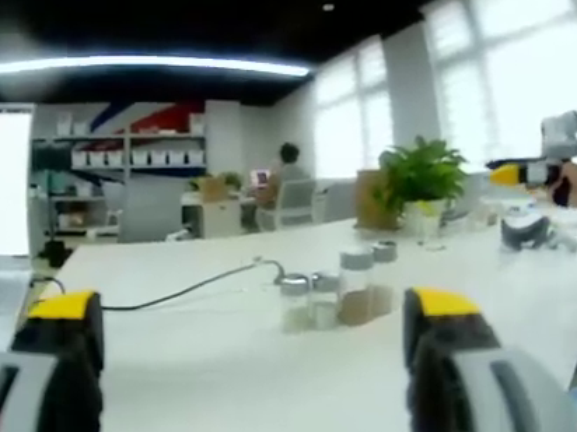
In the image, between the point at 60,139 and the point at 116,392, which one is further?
the point at 60,139

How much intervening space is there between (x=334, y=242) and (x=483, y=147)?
6.510 ft

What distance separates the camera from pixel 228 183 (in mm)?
3346

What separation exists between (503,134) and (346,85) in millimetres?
2395

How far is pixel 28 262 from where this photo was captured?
27.5 cm

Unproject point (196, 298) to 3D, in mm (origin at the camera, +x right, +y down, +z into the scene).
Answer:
(-185, 177, 572)

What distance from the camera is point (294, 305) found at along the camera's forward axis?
17.30 inches

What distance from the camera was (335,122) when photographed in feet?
13.339

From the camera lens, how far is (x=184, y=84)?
4864 millimetres

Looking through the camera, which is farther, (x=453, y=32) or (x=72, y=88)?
(x=72, y=88)

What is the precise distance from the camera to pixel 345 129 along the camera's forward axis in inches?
153.78

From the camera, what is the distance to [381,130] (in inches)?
129.50

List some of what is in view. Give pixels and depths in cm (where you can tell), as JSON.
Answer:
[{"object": "potted plant", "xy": [416, 178], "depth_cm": 99.5}, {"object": "black cable", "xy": [186, 291]}, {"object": "white table", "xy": [220, 421]}]

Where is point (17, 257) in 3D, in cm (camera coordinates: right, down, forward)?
(-35.5, 7.8, 26.4)

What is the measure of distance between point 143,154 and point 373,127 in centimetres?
381.2

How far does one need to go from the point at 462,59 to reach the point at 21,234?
307.1 centimetres

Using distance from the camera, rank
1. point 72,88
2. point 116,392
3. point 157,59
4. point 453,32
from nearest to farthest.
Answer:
point 116,392 → point 453,32 → point 157,59 → point 72,88

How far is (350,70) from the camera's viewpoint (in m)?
3.585
